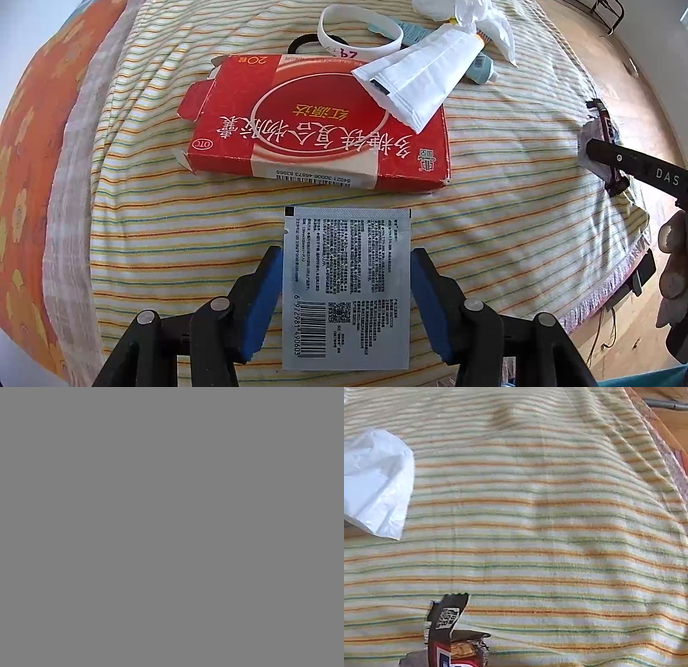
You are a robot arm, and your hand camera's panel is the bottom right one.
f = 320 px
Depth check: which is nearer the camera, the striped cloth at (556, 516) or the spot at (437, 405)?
the striped cloth at (556, 516)
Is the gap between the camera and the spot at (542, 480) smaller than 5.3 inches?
no
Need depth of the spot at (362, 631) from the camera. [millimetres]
around 141 millimetres
